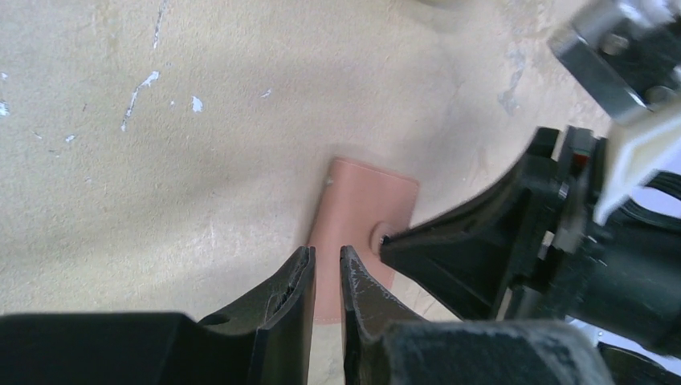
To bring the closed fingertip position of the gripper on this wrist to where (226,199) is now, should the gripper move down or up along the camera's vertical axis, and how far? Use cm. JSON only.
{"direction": "up", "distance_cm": 2.3}

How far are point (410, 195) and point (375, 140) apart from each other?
47mm

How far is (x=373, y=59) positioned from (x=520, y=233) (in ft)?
0.458

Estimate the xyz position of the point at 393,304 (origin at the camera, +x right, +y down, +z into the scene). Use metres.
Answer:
(0.011, 0.026, 0.082)

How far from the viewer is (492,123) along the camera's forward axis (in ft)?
1.008

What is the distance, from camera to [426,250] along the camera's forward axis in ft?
0.650

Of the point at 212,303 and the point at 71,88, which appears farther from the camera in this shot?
the point at 212,303

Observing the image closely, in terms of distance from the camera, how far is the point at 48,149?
0.139 meters

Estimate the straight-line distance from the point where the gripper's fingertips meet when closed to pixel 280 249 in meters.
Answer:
0.071

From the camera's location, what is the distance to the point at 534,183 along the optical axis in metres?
0.132

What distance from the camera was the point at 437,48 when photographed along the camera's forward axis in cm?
25.0

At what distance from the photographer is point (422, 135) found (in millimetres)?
260

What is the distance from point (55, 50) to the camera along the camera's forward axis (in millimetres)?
134

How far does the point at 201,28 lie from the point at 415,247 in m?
0.160

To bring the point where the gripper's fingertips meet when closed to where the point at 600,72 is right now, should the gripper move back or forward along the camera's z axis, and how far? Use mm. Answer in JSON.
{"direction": "back", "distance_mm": 39}

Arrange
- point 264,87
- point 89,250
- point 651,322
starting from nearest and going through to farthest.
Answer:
point 651,322 → point 89,250 → point 264,87

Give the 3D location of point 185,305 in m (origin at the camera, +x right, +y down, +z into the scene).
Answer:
(-0.086, 0.059, 0.184)

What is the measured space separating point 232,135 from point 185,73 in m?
0.036

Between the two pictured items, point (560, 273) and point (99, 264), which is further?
point (99, 264)

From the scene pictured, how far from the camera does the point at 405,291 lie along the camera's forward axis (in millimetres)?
288

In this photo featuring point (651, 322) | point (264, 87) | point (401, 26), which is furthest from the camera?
point (401, 26)

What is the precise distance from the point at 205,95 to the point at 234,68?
21mm

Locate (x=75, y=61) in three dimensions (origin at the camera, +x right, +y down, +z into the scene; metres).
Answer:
(-0.109, -0.055, 0.138)

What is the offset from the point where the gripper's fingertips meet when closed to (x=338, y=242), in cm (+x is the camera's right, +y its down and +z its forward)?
(0.3, 0.5, 7.3)

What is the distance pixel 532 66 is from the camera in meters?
0.325

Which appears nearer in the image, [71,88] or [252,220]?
[71,88]

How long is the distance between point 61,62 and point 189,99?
0.159 feet
